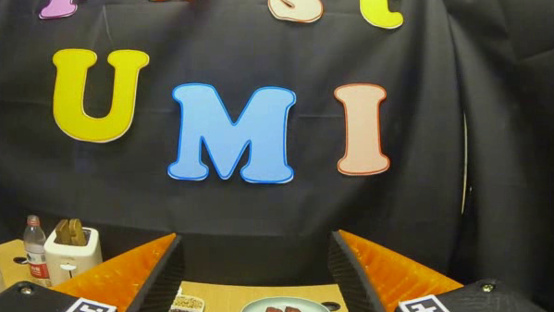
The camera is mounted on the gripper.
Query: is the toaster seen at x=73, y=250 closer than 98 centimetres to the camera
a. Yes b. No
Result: a
